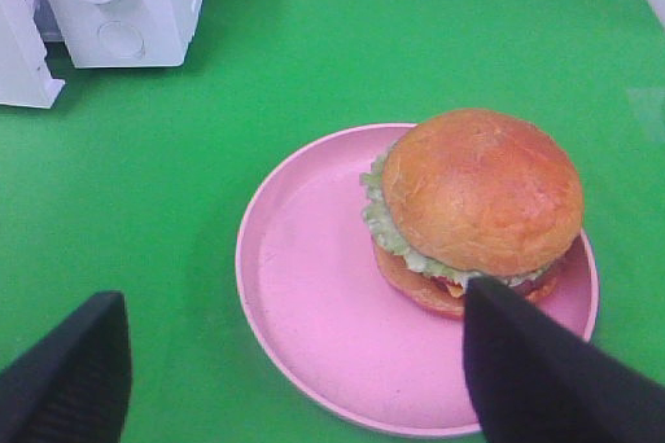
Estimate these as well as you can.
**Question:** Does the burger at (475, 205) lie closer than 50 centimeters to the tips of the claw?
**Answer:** Yes

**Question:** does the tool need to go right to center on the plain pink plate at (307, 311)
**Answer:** Yes

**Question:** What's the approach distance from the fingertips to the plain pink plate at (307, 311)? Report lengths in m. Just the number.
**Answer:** 0.234

